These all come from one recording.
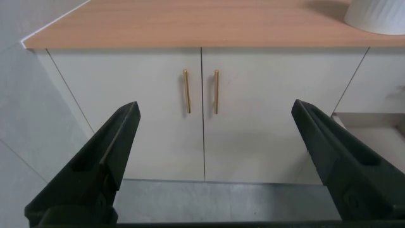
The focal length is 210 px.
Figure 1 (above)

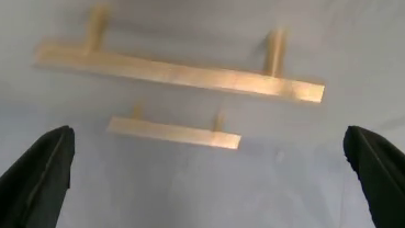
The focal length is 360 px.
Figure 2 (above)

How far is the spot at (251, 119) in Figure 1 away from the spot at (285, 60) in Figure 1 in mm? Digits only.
204
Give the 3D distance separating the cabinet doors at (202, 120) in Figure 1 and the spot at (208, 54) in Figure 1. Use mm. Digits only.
224
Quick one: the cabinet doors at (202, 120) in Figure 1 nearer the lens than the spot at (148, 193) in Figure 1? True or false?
true
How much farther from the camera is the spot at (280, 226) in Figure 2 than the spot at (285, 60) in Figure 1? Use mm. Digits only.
104
